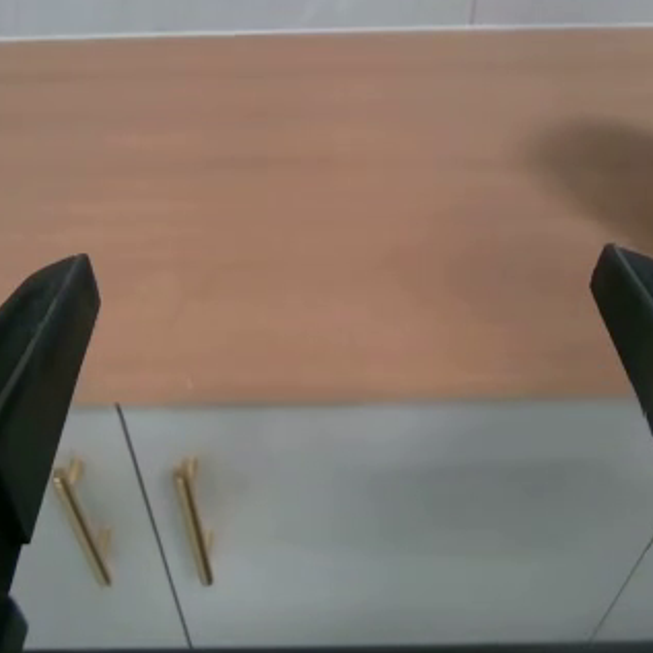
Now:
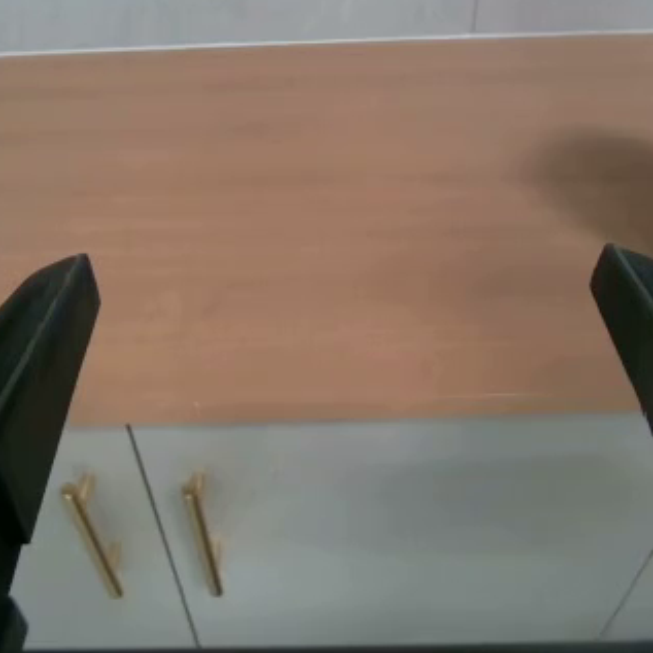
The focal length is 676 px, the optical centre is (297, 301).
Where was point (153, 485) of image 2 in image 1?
[143, 468]
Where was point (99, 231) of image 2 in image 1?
[94, 215]
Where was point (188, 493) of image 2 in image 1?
[179, 477]
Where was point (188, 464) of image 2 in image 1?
[180, 447]
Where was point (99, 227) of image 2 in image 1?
[94, 210]
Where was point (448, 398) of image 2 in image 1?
[446, 381]
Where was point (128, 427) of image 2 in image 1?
[118, 407]
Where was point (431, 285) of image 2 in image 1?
[429, 270]
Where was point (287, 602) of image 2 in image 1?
[279, 594]
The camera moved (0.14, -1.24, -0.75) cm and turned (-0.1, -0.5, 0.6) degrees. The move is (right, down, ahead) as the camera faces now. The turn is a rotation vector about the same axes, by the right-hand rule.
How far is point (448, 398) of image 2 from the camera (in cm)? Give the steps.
In image 1: (446, 381)
Lens distortion: small
Without the rotation = (446, 381) rotated by (0.1, 0.5, -0.6) degrees = (453, 378)
Shift in y = 378 − 398 = -20 px
Pixels from centre = 378 − 301 = 77 px
Depth = (focal length × move down − pixels from centre × move ahead) / shift = (676 × (-1.24) − 77 × (-0.75)) / (-20) = (-838.24 − (-57.75)) / (-20) = -780.49 / (-20) = 39.0 cm
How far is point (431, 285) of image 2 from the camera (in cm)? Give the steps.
In image 1: (429, 270)
Lens distortion: small
Without the rotation = (429, 270) rotated by (0.1, 0.5, -0.6) degrees = (435, 267)
Shift in y = 267 − 285 = -18 px
Pixels from centre = 267 − 301 = -34 px
Depth = (focal length × move down − pixels from centre × move ahead) / shift = (676 × (-1.24) − (-34) × (-0.75)) / (-18) = (-838.24 − 25.5) / (-18) = -863.74 / (-18) = 48.0 cm
